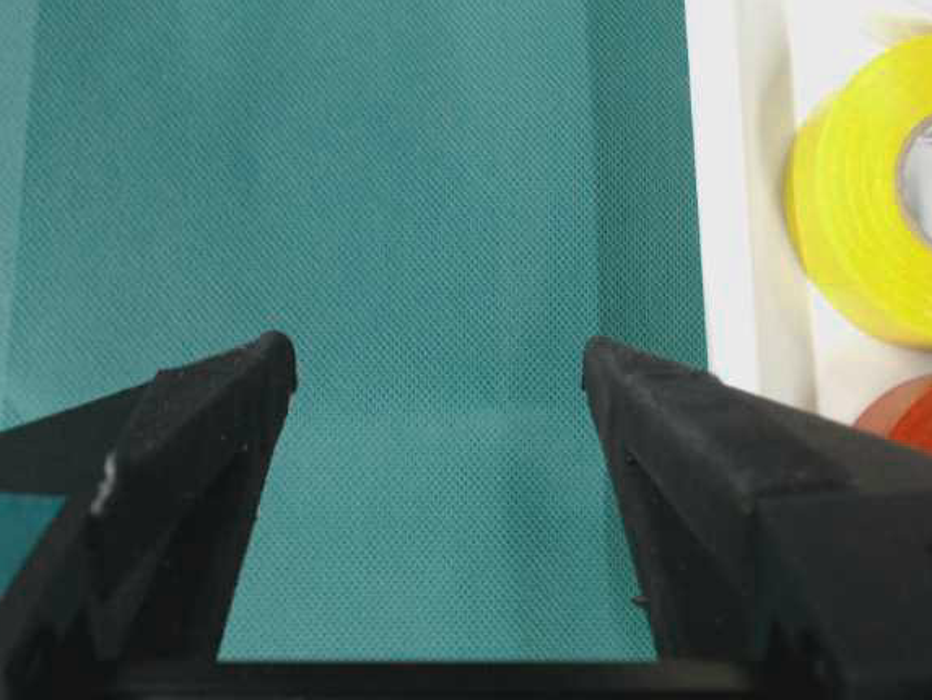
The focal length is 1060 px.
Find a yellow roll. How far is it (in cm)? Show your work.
Location: (911, 292)
Opposite edges: (886, 52), (886, 339)
Size in pixels = 339 − 52 = 287 px
Actual size ≈ 6.7 cm
Depth = focal length × actual size ÷ size in pixels = 1060 × 6.7 ÷ 287 = 24.7 cm
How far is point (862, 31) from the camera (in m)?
0.266
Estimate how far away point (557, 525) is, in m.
0.244
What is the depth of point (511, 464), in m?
0.244
